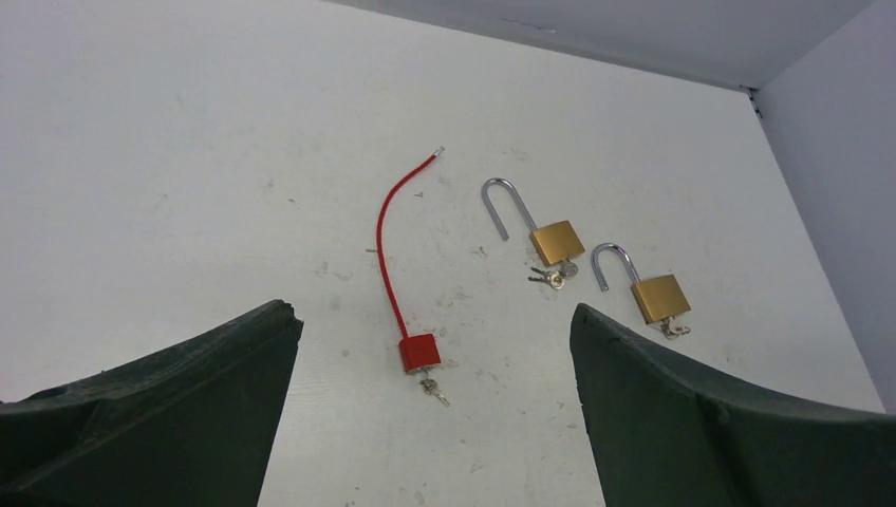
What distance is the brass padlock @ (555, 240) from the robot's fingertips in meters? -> Looks like 0.420 meters.
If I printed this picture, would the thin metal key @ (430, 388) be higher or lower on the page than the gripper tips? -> In the picture, the thin metal key @ (430, 388) appears lower than the gripper tips.
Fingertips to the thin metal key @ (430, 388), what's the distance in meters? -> 0.313 meters.
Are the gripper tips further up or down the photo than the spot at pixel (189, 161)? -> The gripper tips are further down in the photo.
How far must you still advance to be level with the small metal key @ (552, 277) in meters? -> About 0.243 meters, forward only.
